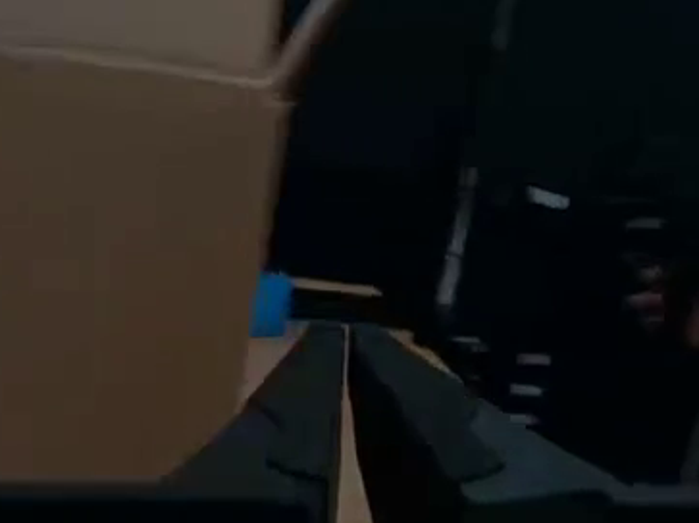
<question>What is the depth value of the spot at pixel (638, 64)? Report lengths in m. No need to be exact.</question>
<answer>1.09 meters</answer>
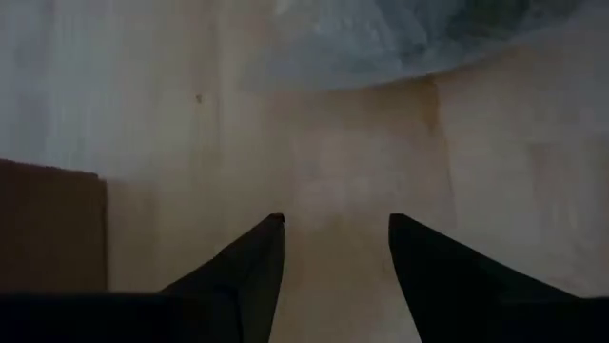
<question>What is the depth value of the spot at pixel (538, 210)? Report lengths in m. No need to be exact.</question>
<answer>0.16 meters</answer>
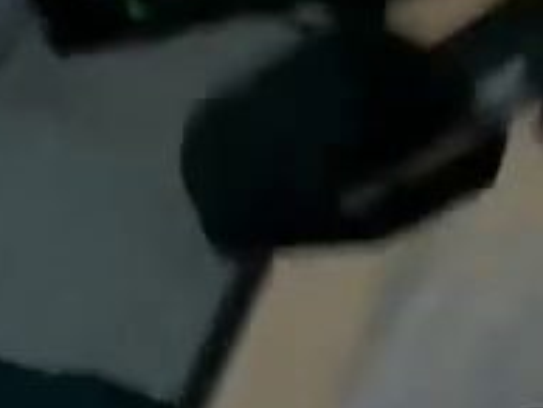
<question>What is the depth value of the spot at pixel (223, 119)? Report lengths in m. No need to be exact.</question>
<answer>0.17 meters</answer>
